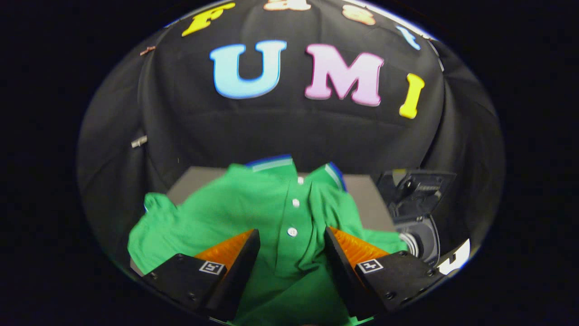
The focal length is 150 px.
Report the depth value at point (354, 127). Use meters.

Approximately 0.650m.

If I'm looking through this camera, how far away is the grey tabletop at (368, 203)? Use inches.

Close to 7.9in.

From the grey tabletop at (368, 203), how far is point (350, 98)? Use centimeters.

My estimate is 57.2cm.

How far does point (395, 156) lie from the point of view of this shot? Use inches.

I'd say 30.0in.

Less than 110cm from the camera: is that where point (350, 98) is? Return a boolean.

True

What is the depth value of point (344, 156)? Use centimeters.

The depth is 74.8cm.

